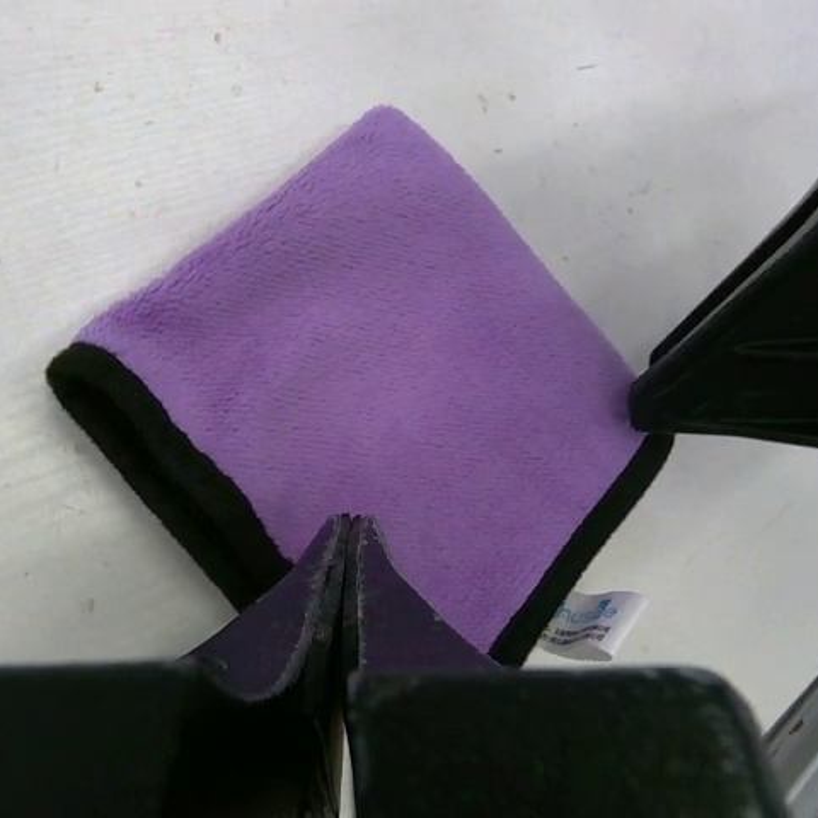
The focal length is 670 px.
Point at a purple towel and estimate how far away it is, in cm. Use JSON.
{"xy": [367, 350], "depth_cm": 19.8}
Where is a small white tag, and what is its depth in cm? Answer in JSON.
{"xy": [590, 626], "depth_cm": 17.8}
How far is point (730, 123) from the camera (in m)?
0.319
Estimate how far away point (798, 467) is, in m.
0.291
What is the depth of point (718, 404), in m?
0.183
